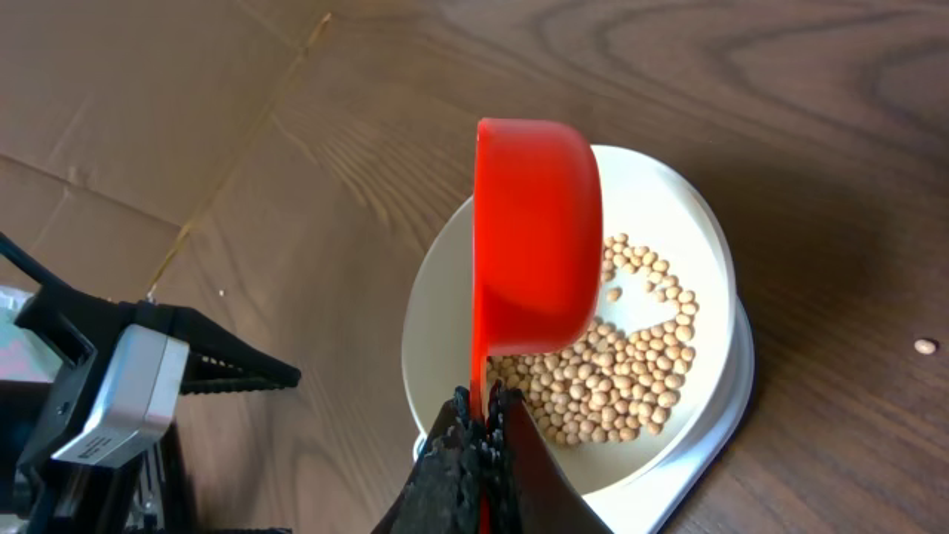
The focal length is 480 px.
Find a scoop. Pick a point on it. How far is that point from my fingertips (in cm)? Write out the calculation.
Where the fingertips would meet: at (469, 441), depth ≈ 9.5 cm
Scoop: at (539, 202), depth ≈ 9.6 cm
Ahead = object depth − fingertip depth = 9.6 − 9.5 = 0.1 cm
Right of the fingertips ≈ 1.4 cm
Down from the fingertips ≈ -4.7 cm
Distance = √(ahead² + right² + down²) = √(0.1² + 1.4² + (-4.7)²) = 4.9 cm
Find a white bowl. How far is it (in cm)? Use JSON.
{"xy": [657, 209], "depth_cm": 23.0}
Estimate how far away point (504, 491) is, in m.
0.065
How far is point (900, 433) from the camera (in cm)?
20.6
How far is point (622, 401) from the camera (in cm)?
23.8
